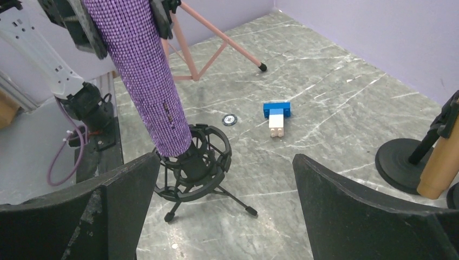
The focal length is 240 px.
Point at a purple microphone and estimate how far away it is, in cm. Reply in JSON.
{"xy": [122, 17], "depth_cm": 15.4}
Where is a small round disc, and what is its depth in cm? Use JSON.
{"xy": [230, 118], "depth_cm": 61.0}
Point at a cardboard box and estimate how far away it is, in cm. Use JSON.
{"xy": [8, 105], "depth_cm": 78.9}
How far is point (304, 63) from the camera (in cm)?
70.1
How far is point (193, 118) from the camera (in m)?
0.640
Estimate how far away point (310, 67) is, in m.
0.681
